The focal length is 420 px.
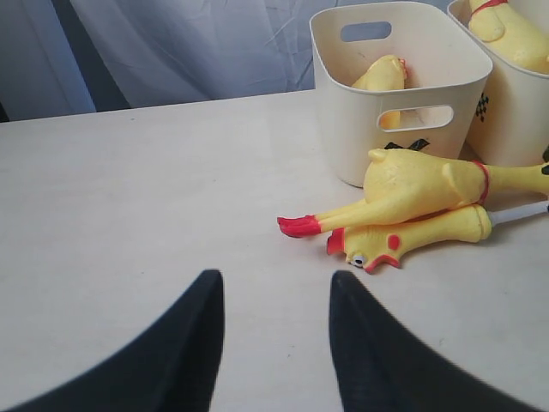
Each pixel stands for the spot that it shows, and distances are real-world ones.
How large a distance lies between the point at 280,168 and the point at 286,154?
31mm

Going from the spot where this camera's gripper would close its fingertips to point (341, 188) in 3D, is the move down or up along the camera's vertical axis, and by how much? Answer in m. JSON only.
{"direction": "up", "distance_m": 0.030}

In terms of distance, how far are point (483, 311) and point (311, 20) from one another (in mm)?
413

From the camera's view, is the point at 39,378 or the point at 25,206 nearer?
the point at 39,378

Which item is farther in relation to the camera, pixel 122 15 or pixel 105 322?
pixel 122 15

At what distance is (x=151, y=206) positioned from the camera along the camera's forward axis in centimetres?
53.7

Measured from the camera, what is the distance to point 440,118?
0.556m

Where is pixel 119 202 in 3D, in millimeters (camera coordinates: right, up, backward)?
(-199, -20, -548)

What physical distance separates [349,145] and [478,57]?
0.173 metres

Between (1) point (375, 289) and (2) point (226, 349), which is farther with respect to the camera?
(1) point (375, 289)

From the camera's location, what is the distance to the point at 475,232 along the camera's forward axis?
429mm

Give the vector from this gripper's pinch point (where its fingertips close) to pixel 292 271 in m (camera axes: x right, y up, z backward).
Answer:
(0.019, -0.058, -0.328)

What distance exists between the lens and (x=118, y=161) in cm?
61.2

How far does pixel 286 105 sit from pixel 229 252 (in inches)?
12.39

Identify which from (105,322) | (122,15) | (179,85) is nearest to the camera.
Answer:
(105,322)

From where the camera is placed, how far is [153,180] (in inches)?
22.66

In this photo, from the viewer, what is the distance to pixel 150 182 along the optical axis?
57.3cm

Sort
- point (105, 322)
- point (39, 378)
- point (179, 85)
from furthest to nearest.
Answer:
point (179, 85) > point (105, 322) > point (39, 378)

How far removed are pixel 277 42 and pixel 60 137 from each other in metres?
0.434

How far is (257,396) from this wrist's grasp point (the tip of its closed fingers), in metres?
0.279

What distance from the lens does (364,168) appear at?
50.4cm

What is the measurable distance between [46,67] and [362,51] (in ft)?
2.559

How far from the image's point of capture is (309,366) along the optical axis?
1.226 feet

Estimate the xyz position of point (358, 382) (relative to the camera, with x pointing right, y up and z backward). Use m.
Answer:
(0.017, -0.040, -0.087)

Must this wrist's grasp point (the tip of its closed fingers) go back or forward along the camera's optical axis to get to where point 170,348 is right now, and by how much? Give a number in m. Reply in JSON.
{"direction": "back", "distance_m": 0.043}

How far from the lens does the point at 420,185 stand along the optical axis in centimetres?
42.1

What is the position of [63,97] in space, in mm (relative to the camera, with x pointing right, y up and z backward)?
(-533, 227, -1086)
